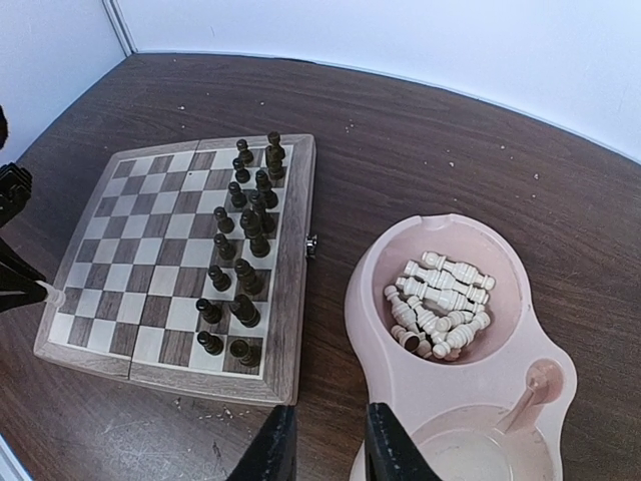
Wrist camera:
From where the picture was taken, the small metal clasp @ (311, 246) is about 31.3 cm away.
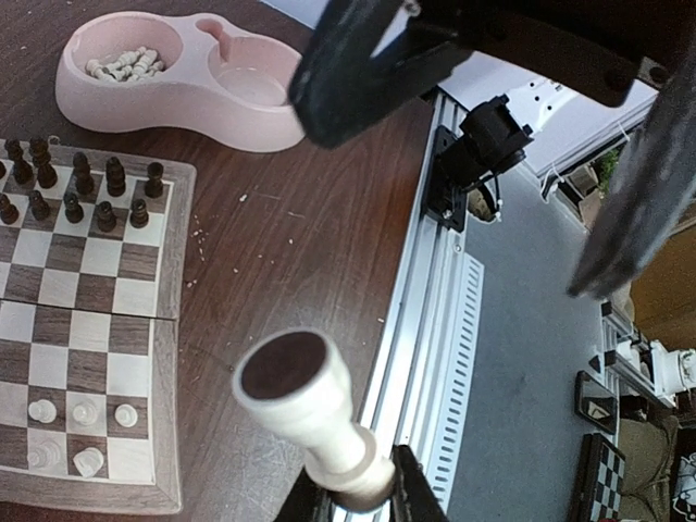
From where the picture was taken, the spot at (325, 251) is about 36.9 cm away.
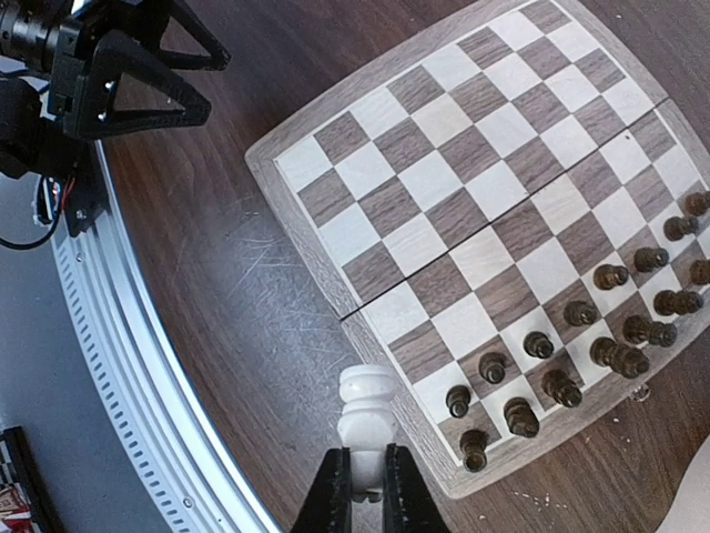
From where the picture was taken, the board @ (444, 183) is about 22.6 cm away.
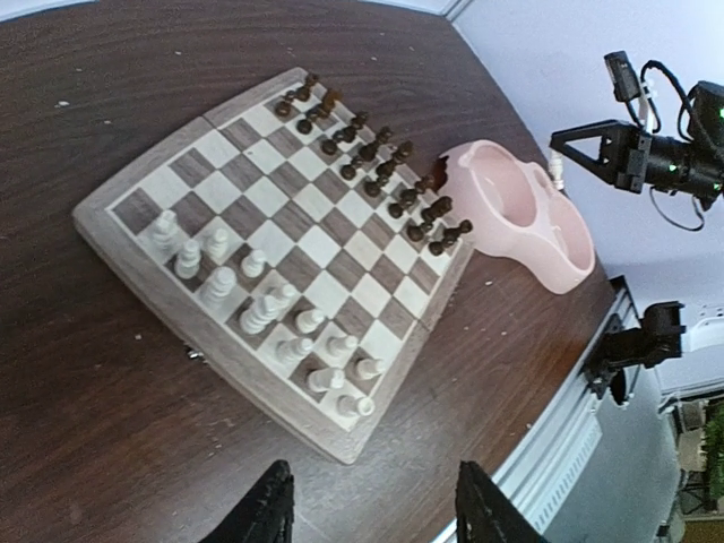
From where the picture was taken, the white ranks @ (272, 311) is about 26.1 cm away.
